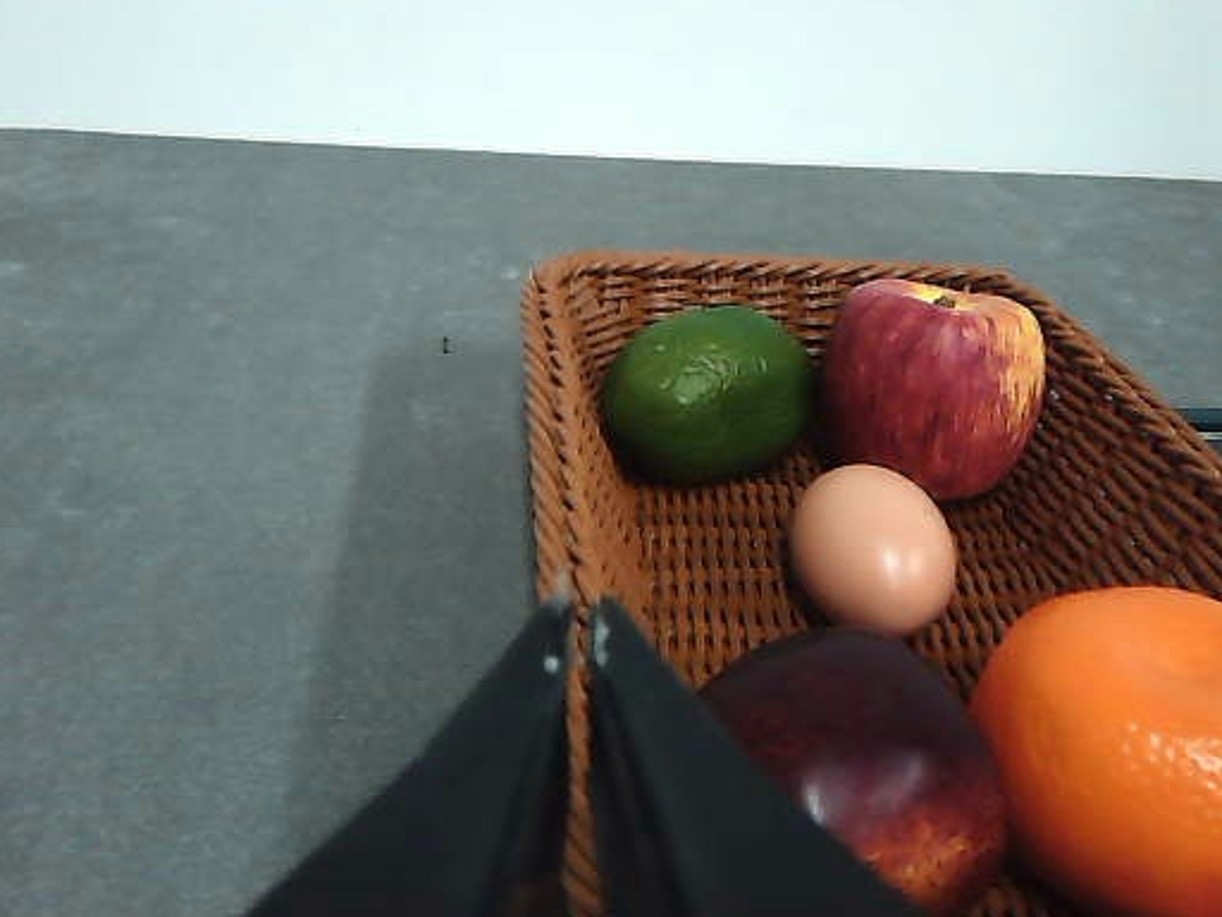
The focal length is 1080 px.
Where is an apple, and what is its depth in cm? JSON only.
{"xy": [932, 368], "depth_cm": 33.8}
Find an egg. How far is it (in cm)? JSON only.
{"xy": [874, 548], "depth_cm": 29.2}
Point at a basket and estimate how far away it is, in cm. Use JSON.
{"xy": [1118, 495], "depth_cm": 33.1}
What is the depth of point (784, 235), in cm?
63.1
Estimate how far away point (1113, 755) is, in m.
0.210
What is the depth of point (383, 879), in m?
0.074
